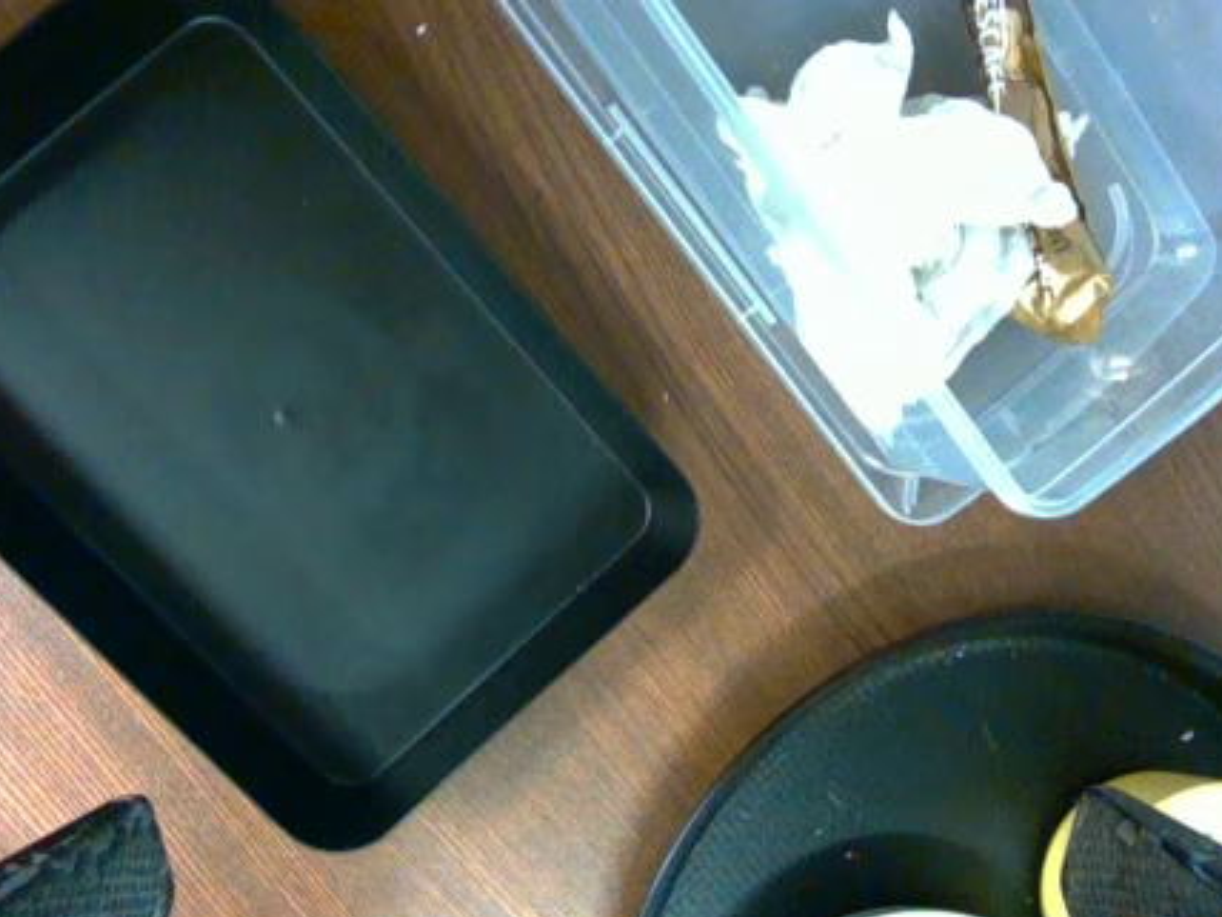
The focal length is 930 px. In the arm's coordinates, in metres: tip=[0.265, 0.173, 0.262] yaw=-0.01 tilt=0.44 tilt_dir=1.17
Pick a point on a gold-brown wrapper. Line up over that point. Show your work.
Gold-brown wrapper: at (1063, 301)
Going straight down, the gripper lands at: (502, 564)
Gap right in the image ≈ 0.220 m
Gap up in the image ≈ 0.105 m
Image right, in the arm's axes = (cos(yaw), sin(yaw)) = (cos(-0.01), sin(-0.01)) = (1.000, -0.010)
Image up, in the arm's axes = (-sin(yaw), cos(yaw)) = (0.010, 1.000)
Move = gap right × image right + gap up × image up = 0.220 × (1.000, -0.010) + 0.105 × (0.010, 1.000) = (0.221, 0.103) m
Goal = tip + move = (0.265, 0.173) + (0.221, 0.103) = (0.486, 0.276) m
Distance to move = √(0.221² + 0.103²) = 0.244 m
Lined up already (within 0.02 m)? 0.244 ≥ 0.02, so no
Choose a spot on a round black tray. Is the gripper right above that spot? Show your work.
Round black tray: at (892, 801)
Going straight down, the gripper lands at: (502, 564)
Gap right in the image ≈ 0.166 m
Gap up in the image ≈ -0.104 m
Image right, in the arm's axes = (cos(yaw), sin(yaw)) = (cos(-0.01), sin(-0.01)) = (1.000, -0.010)
Image up, in the arm's axes = (-sin(yaw), cos(yaw)) = (0.010, 1.000)
Move = gap right × image right + gap up × image up = 0.166 × (1.000, -0.010) + (-0.104) × (0.010, 1.000) = (0.165, -0.106) m
Goal = tip + move = (0.265, 0.173) + (0.165, -0.106) = (0.430, 0.067) m
Distance to move = √(0.165² + (-0.106)²) = 0.196 m
Lined up (within 0.02 m)? 0.196 ≥ 0.02, so no
